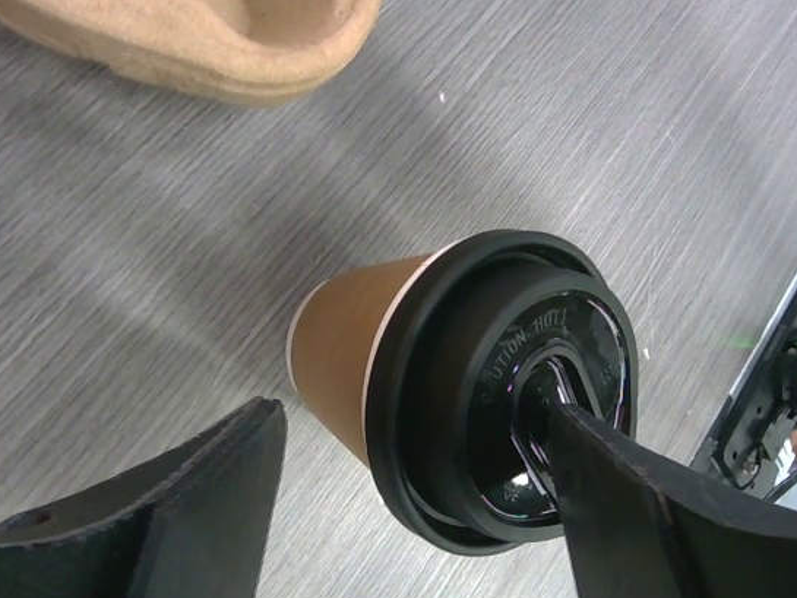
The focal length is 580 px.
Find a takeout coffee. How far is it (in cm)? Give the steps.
Pixel: (436, 360)
Edge pixels: (432, 254), (515, 545)
Size in pixels = √((515 − 432)² + (545 − 254)²) = 303 px
Real size ≈ 7.5 cm
Distance from the camera = focal length × real size ÷ size in pixels = 580 × 7.5 ÷ 303 = 14.4 cm
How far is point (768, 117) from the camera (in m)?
0.387
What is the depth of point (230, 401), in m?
0.209
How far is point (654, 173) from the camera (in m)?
0.326
